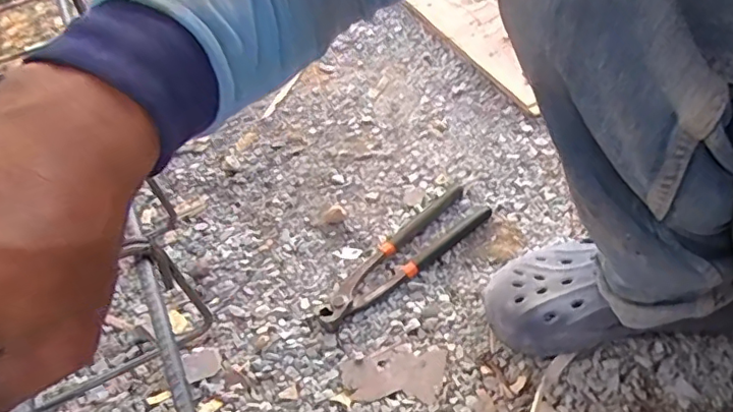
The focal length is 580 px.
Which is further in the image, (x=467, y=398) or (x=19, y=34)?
(x=19, y=34)

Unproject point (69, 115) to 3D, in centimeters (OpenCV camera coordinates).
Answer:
(-10.1, -3.0, 21.0)

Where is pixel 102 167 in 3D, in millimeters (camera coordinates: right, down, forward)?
(-90, -13, 207)

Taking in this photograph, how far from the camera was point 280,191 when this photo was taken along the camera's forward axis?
0.702 meters

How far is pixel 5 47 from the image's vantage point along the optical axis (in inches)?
36.81

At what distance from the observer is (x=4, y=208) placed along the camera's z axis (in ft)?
0.596

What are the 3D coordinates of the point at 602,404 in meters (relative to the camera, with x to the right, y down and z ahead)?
(0.207, 0.174, 0.485)

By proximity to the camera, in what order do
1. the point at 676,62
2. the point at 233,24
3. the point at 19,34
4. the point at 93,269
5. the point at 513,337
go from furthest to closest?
1. the point at 19,34
2. the point at 513,337
3. the point at 233,24
4. the point at 676,62
5. the point at 93,269

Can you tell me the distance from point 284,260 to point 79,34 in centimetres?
41.8

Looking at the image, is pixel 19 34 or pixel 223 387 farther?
pixel 19 34

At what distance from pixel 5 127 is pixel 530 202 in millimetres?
538

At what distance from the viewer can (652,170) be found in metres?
0.294

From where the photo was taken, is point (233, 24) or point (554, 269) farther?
point (554, 269)

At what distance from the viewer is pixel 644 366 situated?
0.498 metres

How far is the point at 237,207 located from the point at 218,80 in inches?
17.70

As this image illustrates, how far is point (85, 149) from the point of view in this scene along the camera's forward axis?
0.205 m

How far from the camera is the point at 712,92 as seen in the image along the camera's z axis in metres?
0.233

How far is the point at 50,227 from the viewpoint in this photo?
0.186 meters

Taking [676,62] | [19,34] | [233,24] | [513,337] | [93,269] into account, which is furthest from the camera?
[19,34]

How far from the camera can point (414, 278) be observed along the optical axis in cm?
59.5

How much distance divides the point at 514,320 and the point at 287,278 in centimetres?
24.7

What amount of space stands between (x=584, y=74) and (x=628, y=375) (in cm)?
33.8

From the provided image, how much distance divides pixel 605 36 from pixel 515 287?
30.2 cm
